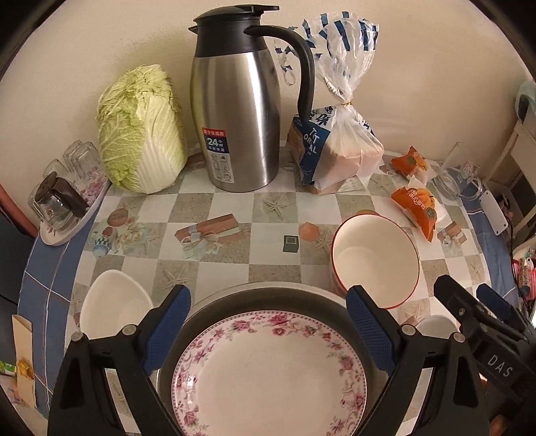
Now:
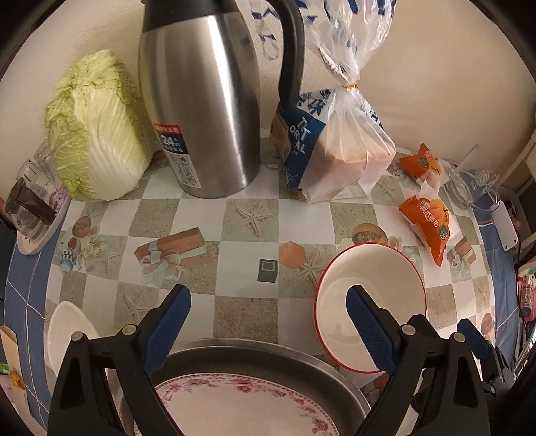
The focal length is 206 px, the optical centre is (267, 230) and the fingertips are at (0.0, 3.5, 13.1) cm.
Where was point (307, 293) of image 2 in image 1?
[323, 260]
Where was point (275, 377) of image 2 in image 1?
[306, 312]
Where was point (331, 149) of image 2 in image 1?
[335, 149]
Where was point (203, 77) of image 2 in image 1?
[241, 97]
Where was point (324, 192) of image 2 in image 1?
[331, 183]
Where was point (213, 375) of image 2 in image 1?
[255, 314]
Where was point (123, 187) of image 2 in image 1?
[164, 182]
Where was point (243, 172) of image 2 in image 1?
[267, 172]
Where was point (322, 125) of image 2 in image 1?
[328, 132]
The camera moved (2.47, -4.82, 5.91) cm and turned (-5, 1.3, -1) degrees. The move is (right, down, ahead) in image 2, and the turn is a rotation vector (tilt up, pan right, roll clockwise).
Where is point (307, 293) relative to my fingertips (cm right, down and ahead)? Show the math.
In image 1: (323, 260)
Lens distortion: small
Corrected for the turn = (323, 260) rotated by (5, -1.3, 1) degrees = (317, 243)
Disparity in y = 243 - 293 = -50 px
Pixels from centre = 243 - 230 = 13 px
Depth = (focal length * move down - pixels from centre * move ahead) / disparity = (206 * (-4.82) - 13 * 5.91) / (-50) = (-992.92 - 76.83) / (-50) = -1069.75 / (-50) = 21.4 cm
Right of the camera: about 4.4 cm
Down from the camera: about 6.8 cm
From the fingertips = (right, down, depth) - fingertips = (4.4, 6.8, 21.4) - (0.0, 3.5, 13.1) = (4.4, 3.3, 8.3) cm
If I closed now, would that point be between the fingertips? no
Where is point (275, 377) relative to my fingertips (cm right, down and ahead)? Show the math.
In image 1: (306, 312)
Lens distortion: too large to triangulate
Depth by eye: about 12.6 cm
Right of the camera: about 0.6 cm
Down from the camera: about 11.0 cm
From the fingertips = (right, down, depth) - fingertips = (0.6, 11.0, 12.6) - (0.0, 3.5, 13.1) = (0.6, 7.5, -0.5) cm
If I closed now, would that point be between the fingertips? no
